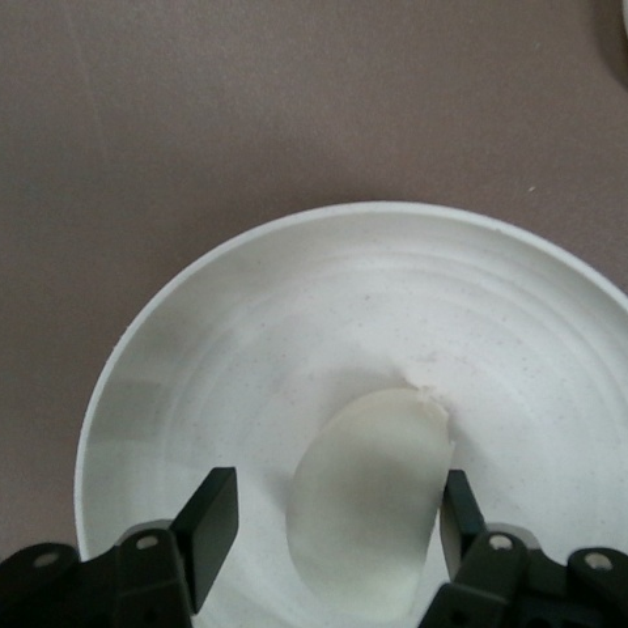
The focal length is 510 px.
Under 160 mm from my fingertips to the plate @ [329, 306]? yes
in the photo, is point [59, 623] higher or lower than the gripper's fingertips lower
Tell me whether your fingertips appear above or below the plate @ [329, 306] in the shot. below
